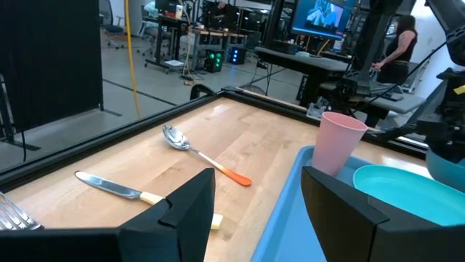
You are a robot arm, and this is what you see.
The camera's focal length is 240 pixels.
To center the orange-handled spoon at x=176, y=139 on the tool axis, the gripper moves 11.8 centimetres to the left and 10.5 centimetres down.
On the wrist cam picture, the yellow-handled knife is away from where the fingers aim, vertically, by 11.3 centimetres down.
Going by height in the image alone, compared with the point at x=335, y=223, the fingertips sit higher.
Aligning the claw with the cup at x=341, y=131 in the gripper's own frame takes 17.5 centimetres to the right and 8.0 centimetres down.
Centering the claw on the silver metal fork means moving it 23.1 centimetres to the left and 10.7 centimetres down.
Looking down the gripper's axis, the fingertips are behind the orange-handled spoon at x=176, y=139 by 31.1 centimetres.
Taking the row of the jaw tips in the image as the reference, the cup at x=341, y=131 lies above it.
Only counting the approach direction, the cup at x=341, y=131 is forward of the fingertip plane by 28.7 centimetres.
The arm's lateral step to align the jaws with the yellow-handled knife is 17.9 centimetres to the left.
